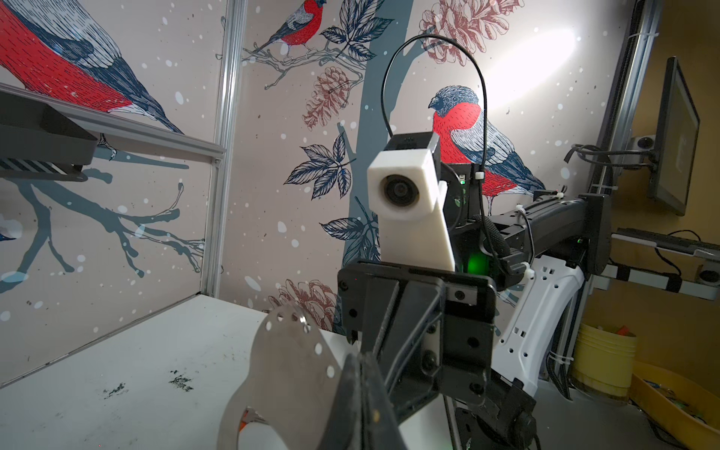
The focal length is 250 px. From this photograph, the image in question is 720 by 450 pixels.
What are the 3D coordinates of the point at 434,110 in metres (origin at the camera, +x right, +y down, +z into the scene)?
(0.194, -0.260, 0.649)

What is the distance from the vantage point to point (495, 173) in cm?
64.3

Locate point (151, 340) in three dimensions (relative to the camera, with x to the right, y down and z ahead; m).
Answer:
(-0.448, 0.245, 0.547)

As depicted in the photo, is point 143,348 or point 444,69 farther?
point 444,69

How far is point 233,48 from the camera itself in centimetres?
74.1

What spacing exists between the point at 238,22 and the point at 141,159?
0.46m

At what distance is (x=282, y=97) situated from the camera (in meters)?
0.73

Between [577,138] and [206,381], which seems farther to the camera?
[577,138]

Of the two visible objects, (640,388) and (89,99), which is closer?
(89,99)

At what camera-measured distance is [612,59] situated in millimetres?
584

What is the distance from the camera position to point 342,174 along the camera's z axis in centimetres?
71.3

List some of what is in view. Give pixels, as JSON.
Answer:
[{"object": "keyring", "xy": [289, 370]}]

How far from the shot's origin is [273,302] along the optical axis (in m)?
0.81

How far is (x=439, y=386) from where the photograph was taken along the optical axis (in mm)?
152

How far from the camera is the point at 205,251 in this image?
808 mm

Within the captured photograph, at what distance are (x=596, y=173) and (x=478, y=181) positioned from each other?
577 millimetres

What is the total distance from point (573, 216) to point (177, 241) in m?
0.89

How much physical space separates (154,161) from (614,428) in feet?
3.82
